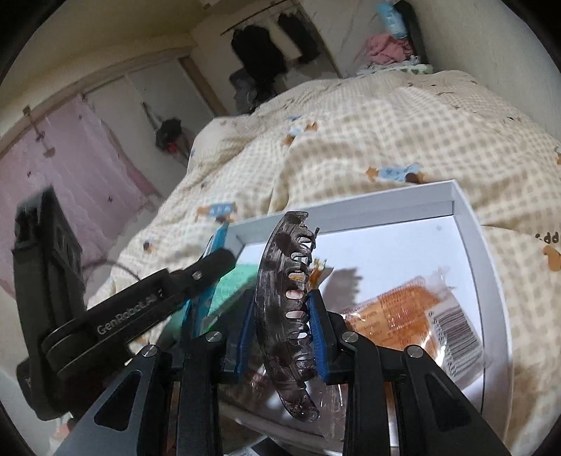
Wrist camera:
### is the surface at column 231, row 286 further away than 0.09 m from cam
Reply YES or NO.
YES

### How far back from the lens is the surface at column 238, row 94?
Maybe 195.3 cm.

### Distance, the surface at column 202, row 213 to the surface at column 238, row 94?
It's about 229.4 cm.

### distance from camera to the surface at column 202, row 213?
Maybe 31.1 cm.

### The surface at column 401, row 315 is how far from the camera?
Close to 8.9 cm.

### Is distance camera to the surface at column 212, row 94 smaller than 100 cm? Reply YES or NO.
NO

